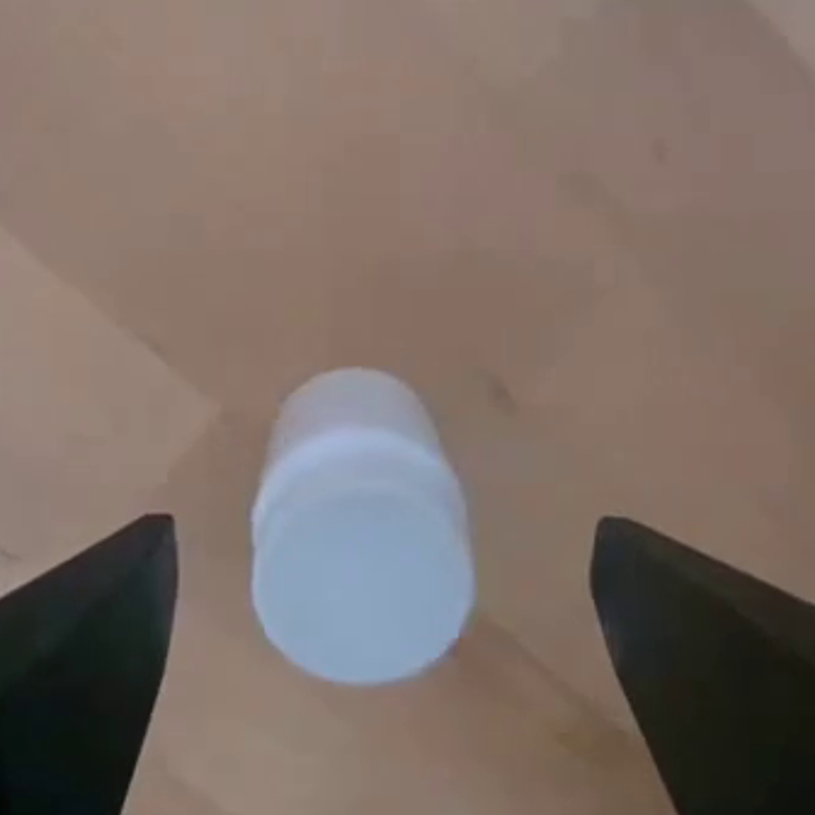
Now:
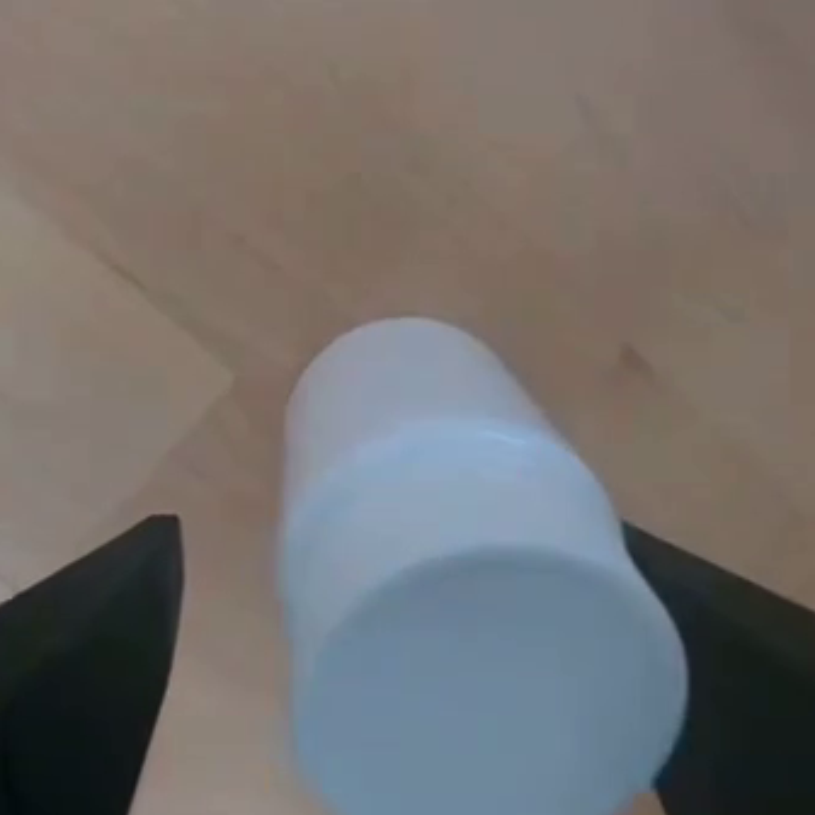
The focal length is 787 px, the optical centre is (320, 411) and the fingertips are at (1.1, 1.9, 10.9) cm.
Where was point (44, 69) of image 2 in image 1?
[94, 197]
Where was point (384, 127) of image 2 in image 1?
[321, 232]
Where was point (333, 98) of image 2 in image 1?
[286, 214]
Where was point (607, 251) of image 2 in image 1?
[479, 308]
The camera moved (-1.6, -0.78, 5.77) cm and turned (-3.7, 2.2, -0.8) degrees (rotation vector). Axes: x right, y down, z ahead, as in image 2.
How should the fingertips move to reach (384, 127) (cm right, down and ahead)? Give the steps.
Same point in image 1: (321, 232)
Lens distortion: small
With the camera's turn undone = (321, 232) rotated by (3.7, -2.2, 0.8) degrees = (293, 177)
Shift in x = 293 - 384 = -91 px
Pixels from centre = 293 - 320 = -27 px
Depth = (focal length * move right - pixels from centre * move ahead) / shift = (787 * (-1.6) - (-27) * 5.77) / (-91) = (-1259.2 - (-155.79)) / (-91) = -1103.41 / (-91) = 12.1 cm
Right of the camera = (x - centre x) * depth / focal length = (384 - 320) * 12.1 / 787 = 1.0 cm
Down from the camera = (y - centre y) * depth / focal length = (127 - 411) * 12.1 / 787 = -4.4 cm
From the fingertips = (right, down, depth) - fingertips = (1.0, -4.4, 12.1) - (1.1, 1.9, 10.9) = (-0.1, -6.3, 1.2) cm
If I closed now, would that point be between the fingertips? no
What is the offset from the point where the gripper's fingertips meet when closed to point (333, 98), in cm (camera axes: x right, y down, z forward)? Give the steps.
Same point in image 1: (286, 214)
Lens distortion: small
With the camera's turn undone = (286, 214) rotated by (3.7, -2.2, 0.8) degrees = (258, 158)
Shift in x = 258 - 333 = -75 px
Pixels from centre = 258 - 320 = -62 px
Depth = (focal length * move right - pixels from centre * move ahead) / shift = (787 * (-1.6) - (-62) * 5.77) / (-75) = (-1259.2 - (-357.74)) / (-75) = -901.46 / (-75) = 12.0 cm
Right of the camera = (x - centre x) * depth / focal length = (333 - 320) * 12.0 / 787 = 0.2 cm
Down from the camera = (y - centre y) * depth / focal length = (98 - 411) * 12.0 / 787 = -4.8 cm
From the fingertips = (right, down, depth) - fingertips = (0.2, -4.8, 12.0) - (1.1, 1.9, 10.9) = (-0.9, -6.7, 1.1) cm
If I closed now, would that point be between the fingertips? no
